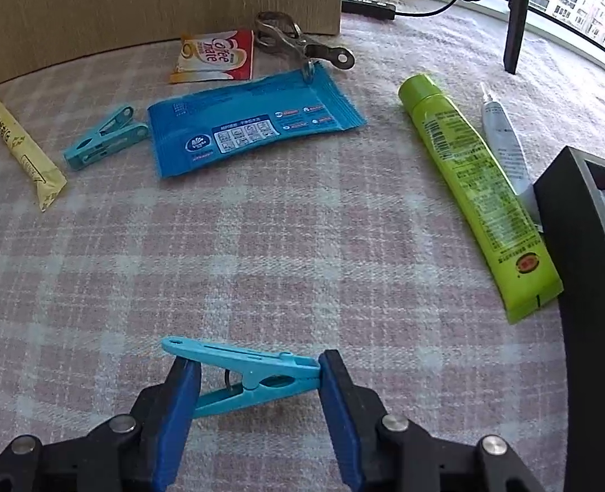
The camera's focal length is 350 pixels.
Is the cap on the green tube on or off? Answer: The cap is on the green tube.
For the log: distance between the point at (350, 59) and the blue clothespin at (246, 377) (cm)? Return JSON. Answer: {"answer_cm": 21.2}
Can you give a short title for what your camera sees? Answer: Small household items on a plaid cloth
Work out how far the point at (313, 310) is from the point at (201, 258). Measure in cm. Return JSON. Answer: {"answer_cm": 5.6}
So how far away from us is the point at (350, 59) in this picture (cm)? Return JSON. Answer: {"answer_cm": 21.6}
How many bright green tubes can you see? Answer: There is one bright green tube.
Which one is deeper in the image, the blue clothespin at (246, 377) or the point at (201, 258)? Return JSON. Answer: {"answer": "point at (201, 258)"}
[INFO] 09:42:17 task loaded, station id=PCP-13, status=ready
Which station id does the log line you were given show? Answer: The station id is PCP-13.
